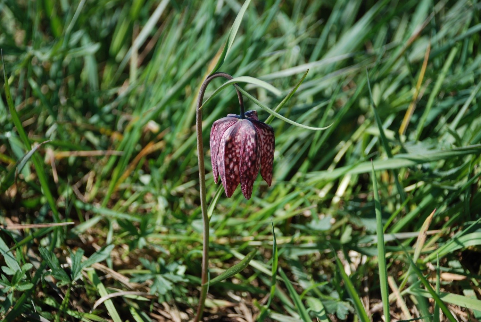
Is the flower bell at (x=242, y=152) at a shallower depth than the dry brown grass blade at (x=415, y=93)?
yes
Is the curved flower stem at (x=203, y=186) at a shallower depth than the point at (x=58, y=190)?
yes
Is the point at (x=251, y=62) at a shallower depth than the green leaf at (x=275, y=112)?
no
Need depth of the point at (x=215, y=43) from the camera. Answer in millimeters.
449 mm
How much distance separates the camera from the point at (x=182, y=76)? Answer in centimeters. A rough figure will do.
44 cm
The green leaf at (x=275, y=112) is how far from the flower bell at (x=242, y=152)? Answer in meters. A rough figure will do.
0.03 m
